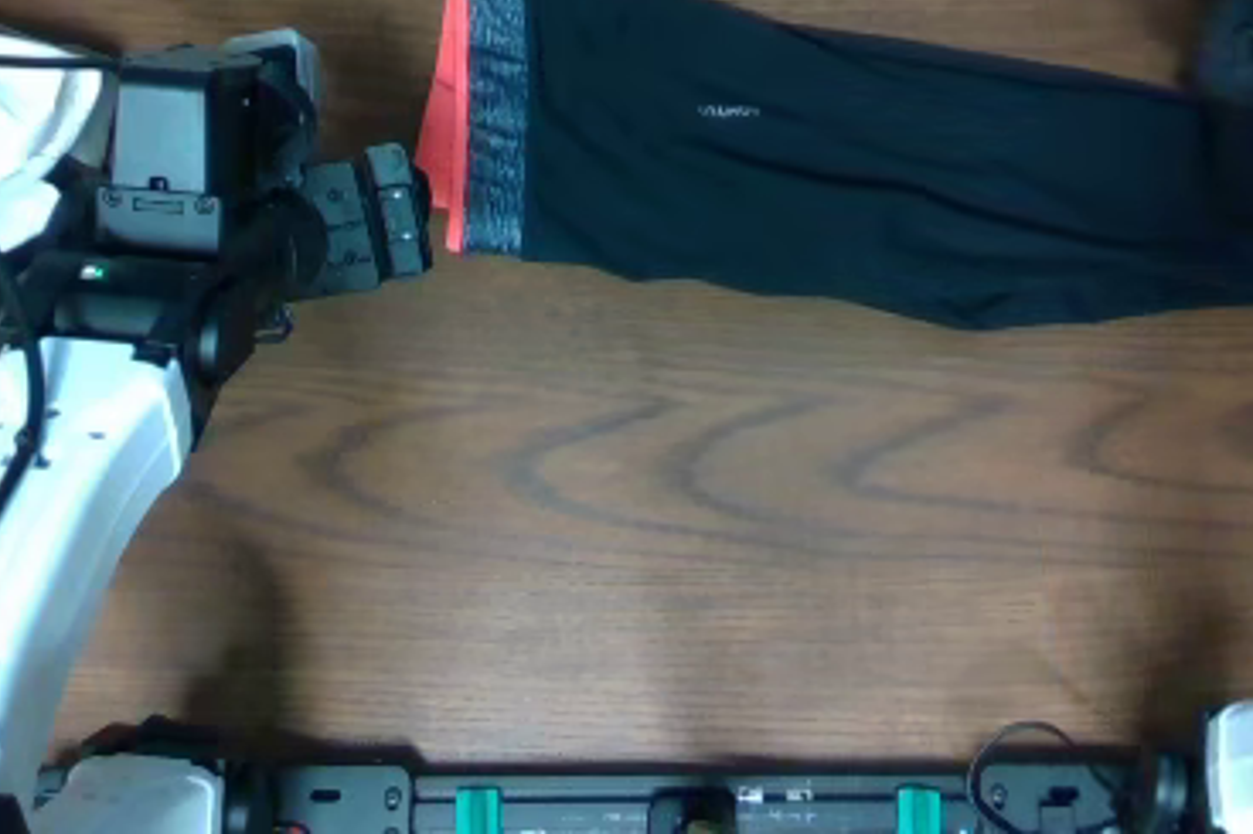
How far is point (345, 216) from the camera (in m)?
0.742
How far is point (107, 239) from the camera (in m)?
0.631
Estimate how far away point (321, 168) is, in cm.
74.0
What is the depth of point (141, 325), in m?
0.566
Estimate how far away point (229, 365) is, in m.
0.612
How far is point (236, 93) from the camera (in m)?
0.641
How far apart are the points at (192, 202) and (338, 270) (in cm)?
13.4
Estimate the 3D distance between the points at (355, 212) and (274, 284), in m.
0.061
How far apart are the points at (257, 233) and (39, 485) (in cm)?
20.1
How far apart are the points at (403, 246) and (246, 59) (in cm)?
14.5
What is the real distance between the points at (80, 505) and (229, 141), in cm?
18.6
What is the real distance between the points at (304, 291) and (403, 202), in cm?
6.4
